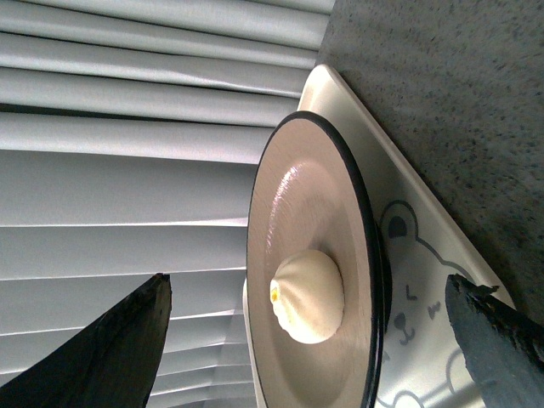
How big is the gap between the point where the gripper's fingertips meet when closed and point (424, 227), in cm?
10.0

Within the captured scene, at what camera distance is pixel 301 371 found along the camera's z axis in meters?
0.245

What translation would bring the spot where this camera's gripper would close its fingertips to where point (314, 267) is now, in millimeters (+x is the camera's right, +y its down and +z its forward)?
(17, 13, 101)

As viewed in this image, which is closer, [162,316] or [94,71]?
[162,316]

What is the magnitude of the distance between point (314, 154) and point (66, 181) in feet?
1.017

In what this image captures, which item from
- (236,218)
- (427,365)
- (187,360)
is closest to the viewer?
(427,365)

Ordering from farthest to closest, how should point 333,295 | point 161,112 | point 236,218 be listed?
point 236,218 > point 161,112 > point 333,295

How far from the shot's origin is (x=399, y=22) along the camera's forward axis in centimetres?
20.2

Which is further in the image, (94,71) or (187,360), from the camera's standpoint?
(187,360)

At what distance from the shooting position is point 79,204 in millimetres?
390

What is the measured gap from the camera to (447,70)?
6.47 inches

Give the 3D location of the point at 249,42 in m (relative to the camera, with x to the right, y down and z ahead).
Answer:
(-0.020, -0.148, 0.300)

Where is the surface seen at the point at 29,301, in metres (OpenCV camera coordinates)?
(-0.387, 0.149, 0.533)

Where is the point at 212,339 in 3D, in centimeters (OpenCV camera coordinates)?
(-13.1, 28.7, 73.6)

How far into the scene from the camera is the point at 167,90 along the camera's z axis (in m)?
0.315

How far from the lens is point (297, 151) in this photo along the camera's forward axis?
0.239 meters

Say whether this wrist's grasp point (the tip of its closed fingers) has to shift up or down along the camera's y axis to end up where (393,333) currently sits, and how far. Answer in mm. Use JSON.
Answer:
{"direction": "down", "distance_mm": 49}

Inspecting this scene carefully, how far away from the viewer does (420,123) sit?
7.15 inches

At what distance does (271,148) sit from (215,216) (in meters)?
0.195

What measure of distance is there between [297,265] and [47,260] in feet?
1.324

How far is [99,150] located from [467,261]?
13.08 inches

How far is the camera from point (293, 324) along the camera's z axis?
0.200m

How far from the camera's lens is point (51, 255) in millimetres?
452

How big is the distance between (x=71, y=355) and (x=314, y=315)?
0.479ft

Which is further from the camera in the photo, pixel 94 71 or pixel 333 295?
pixel 94 71

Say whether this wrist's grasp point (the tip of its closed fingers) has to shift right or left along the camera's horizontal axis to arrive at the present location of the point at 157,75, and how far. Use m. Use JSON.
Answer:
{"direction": "left", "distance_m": 0.109}

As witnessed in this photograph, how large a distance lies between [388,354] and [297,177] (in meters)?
0.133
